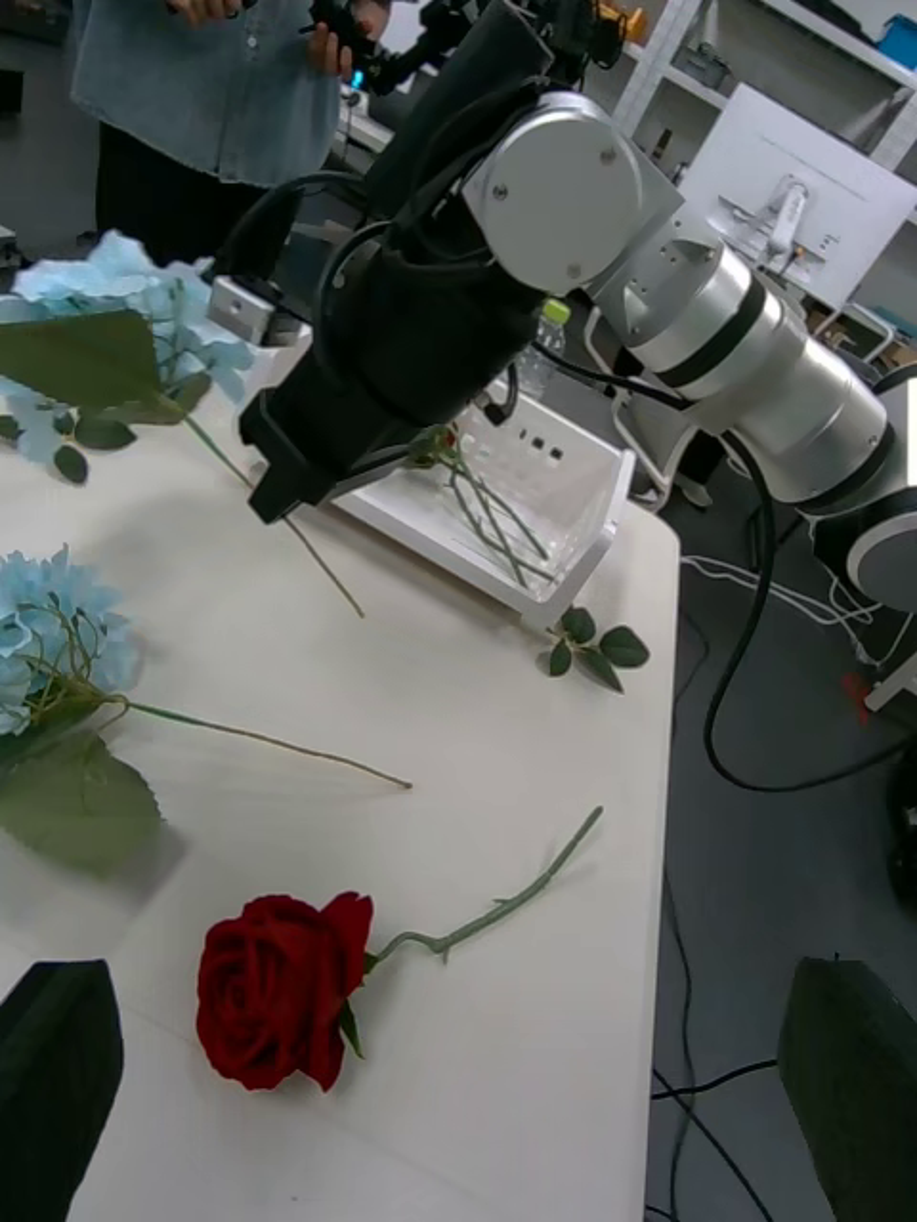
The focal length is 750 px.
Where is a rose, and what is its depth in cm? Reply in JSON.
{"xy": [283, 991], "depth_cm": 33.3}
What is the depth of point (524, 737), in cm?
61.6
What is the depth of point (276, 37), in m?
1.110
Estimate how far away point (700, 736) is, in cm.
212.0
